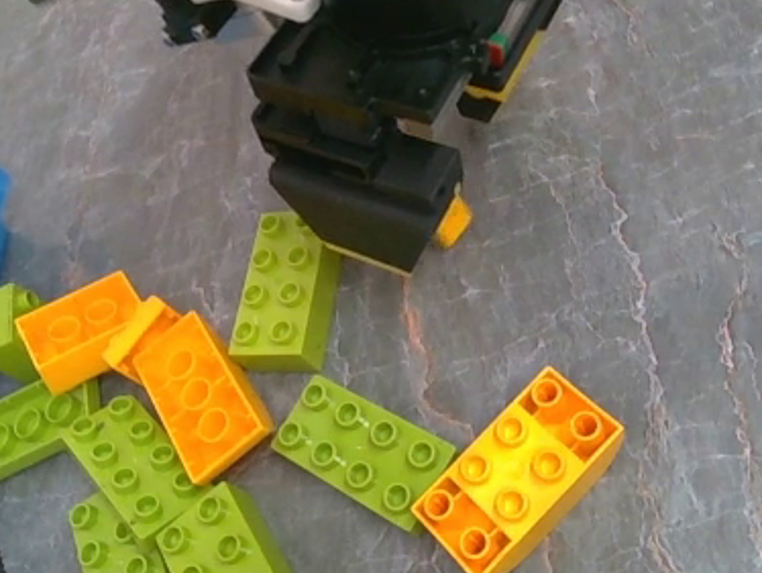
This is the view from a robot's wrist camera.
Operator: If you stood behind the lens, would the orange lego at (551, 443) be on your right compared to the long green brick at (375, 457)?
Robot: yes
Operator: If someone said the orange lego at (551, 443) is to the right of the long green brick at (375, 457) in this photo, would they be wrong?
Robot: no
